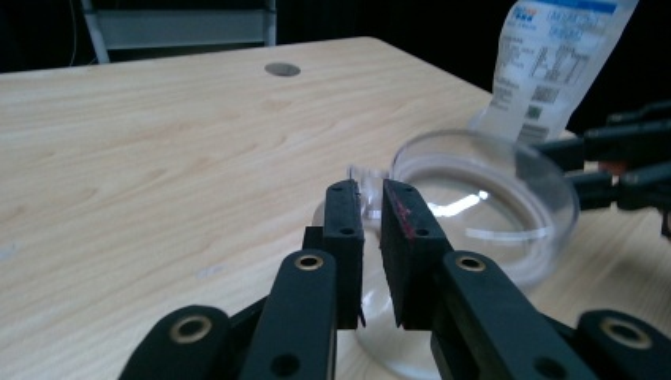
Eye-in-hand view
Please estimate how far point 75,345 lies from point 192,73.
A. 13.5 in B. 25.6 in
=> A.
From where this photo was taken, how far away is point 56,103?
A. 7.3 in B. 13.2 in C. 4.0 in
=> B.
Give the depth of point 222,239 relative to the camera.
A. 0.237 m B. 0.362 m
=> A.
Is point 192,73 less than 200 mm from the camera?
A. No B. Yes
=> A.
